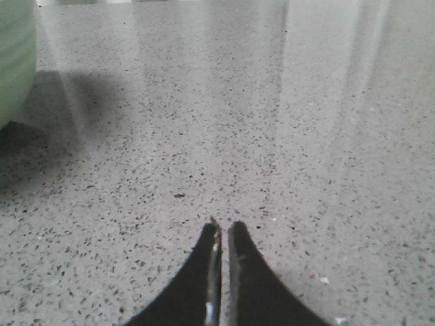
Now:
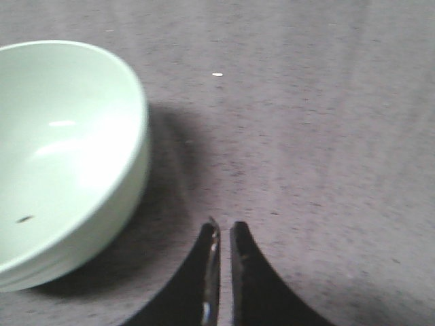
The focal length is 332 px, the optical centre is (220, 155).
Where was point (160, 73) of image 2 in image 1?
[74, 53]
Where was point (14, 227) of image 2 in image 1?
out of view
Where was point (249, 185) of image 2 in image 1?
[157, 116]
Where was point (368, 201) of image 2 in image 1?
[278, 119]
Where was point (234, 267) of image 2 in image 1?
on the gripper
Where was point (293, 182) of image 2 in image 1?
[203, 112]
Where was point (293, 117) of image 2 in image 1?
[206, 74]
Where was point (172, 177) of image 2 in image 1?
[72, 116]
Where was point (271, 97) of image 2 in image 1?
[186, 63]
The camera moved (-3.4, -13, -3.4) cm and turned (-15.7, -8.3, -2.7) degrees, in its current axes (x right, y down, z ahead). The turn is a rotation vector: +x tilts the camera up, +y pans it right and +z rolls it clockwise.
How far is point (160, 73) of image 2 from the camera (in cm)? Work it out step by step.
Match in image 1: (74, 53)
Lens distortion: small
Corrected for the turn = (74, 53) rotated by (15.7, 8.3, 2.7) degrees = (121, -56)
Disparity in y = -56 - 73 = -129 px
Pixels from centre = -56 - 155 = -211 px
Depth = (focal length * move down - pixels from centre * move ahead) / disparity = (332 * (-13) - (-211) * (-3.4)) / (-129) = (-4316 - 717.4) / (-129) = -5033.4 / (-129) = 39.0 cm
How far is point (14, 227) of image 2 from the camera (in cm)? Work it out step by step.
Match in image 1: out of view, so can't triangulate
Depth by eye: about 27.0 cm
